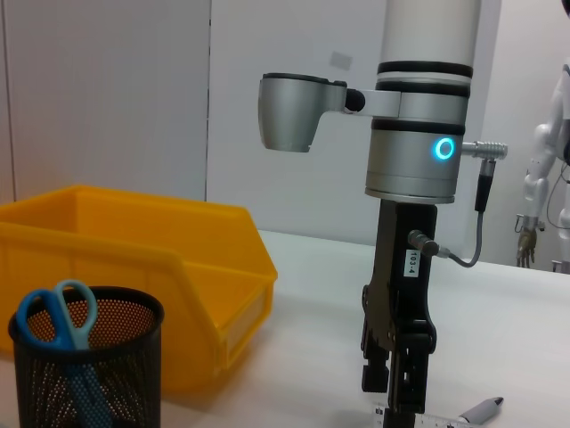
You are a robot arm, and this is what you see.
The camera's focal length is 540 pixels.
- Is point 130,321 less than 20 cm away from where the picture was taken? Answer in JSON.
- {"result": false}
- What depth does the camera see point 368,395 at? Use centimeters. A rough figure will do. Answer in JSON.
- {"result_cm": 43}
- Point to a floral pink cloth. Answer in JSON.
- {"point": null}
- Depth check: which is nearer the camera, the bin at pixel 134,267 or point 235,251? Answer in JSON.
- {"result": "bin at pixel 134,267"}
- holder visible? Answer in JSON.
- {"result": true}
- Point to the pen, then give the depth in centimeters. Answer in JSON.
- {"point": [481, 409], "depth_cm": 41}
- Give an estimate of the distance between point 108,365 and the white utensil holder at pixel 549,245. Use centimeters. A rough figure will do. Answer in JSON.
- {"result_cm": null}
